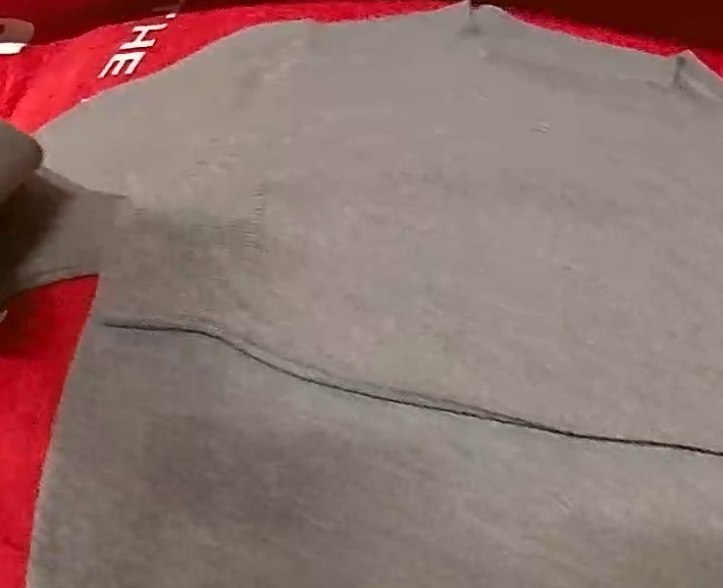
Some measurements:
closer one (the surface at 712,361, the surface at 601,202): surface at 712,361
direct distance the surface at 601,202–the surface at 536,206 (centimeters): 3.0
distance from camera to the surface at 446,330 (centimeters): 25.9
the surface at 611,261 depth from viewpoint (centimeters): 26.0
